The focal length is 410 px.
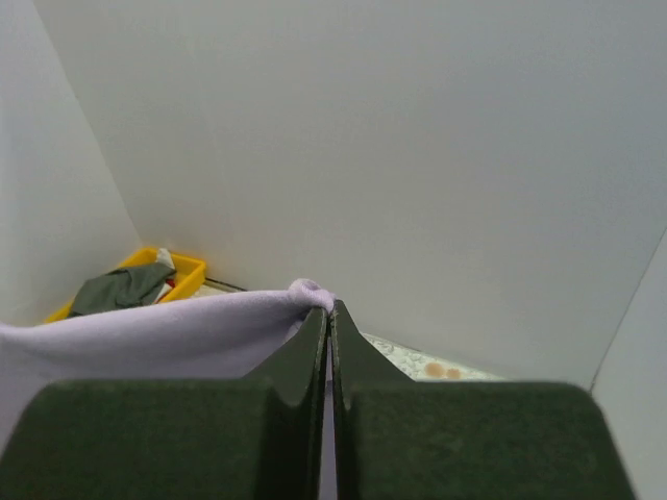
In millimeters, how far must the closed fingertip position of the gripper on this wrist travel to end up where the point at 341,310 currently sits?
20

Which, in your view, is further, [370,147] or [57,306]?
[57,306]

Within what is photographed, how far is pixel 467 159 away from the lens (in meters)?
0.64

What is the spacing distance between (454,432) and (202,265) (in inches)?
46.19

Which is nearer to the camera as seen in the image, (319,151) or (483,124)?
(483,124)

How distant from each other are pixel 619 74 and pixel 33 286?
1.21m

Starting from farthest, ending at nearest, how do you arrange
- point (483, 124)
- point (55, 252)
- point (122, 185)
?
point (122, 185) > point (55, 252) > point (483, 124)

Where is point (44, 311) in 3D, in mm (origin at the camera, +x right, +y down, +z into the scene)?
(-716, 142, 1001)

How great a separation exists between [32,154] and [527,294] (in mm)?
1083

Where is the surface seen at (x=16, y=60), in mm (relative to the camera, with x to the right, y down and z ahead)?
(-669, -408, 853)

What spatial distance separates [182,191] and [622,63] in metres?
0.90

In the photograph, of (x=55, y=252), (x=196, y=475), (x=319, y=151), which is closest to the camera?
(x=196, y=475)

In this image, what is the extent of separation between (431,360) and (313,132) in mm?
537

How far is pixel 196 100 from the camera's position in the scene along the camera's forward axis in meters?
0.84

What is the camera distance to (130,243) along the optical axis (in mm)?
1198

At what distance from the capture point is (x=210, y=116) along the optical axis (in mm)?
843

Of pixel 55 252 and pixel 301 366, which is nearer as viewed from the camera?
pixel 301 366

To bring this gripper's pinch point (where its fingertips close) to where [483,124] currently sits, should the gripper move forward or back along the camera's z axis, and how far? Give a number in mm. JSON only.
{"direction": "forward", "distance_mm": 451}

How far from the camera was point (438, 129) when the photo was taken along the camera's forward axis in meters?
0.64

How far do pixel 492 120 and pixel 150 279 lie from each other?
88.2 centimetres

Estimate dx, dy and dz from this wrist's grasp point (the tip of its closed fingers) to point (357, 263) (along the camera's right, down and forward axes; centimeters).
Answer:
(5.3, -0.1, 72.7)

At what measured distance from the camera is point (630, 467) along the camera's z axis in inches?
20.00

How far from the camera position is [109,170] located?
1102 millimetres

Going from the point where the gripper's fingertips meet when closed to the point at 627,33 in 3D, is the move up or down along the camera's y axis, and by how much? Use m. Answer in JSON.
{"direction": "up", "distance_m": 0.275}

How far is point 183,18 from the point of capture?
73.9cm

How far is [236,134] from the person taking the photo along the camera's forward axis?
83.9 cm

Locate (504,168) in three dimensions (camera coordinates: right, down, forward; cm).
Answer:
(26.0, -13.1, 61.9)
